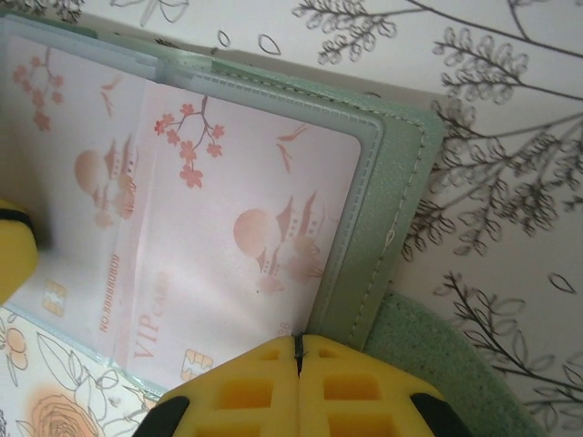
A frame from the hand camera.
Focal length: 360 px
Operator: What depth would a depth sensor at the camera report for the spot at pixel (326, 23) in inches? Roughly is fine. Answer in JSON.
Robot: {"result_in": 3}
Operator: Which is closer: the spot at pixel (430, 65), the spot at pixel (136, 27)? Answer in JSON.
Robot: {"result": "spot at pixel (430, 65)"}
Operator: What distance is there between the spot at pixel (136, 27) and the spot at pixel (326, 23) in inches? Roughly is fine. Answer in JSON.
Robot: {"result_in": 2}
